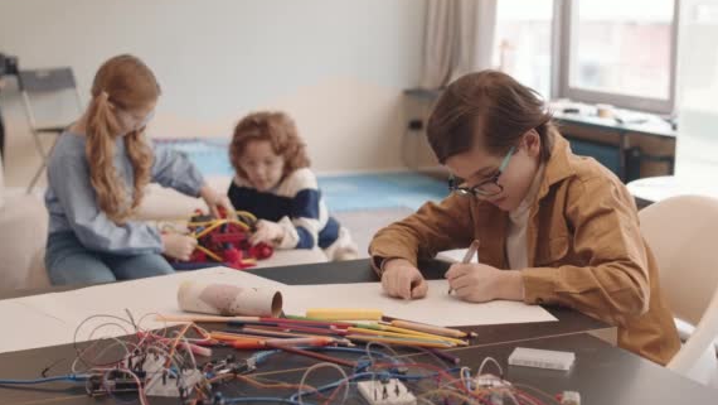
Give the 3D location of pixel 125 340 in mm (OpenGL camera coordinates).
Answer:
(-345, -203, -1323)

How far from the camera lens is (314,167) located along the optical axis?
21.0 ft

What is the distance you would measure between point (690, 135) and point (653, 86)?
1867mm

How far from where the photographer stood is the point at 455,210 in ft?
6.04

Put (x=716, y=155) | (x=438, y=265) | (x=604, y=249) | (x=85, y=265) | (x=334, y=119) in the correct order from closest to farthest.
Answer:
(x=604, y=249), (x=438, y=265), (x=85, y=265), (x=716, y=155), (x=334, y=119)

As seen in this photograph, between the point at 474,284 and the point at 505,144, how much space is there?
25cm

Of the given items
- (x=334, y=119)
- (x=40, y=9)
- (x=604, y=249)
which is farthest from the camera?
(x=334, y=119)

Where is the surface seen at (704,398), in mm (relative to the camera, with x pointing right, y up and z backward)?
(421, -238, -1092)

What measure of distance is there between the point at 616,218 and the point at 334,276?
52 centimetres

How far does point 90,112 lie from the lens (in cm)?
255

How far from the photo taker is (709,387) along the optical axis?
1.13 metres

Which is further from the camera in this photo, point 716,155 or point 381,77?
point 381,77

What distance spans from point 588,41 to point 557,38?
9.5 inches

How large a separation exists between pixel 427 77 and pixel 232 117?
144cm

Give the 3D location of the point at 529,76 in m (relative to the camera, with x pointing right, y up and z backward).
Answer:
(1.14, 0.84, -5.99)

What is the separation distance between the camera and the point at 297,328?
132 cm

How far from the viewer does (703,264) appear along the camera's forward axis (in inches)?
65.1

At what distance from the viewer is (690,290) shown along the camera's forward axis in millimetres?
1668

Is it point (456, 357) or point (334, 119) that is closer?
point (456, 357)

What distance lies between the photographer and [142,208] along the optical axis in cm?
303

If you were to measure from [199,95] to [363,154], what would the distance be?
1312mm

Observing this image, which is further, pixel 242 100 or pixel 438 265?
pixel 242 100

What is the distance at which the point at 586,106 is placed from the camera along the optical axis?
512cm
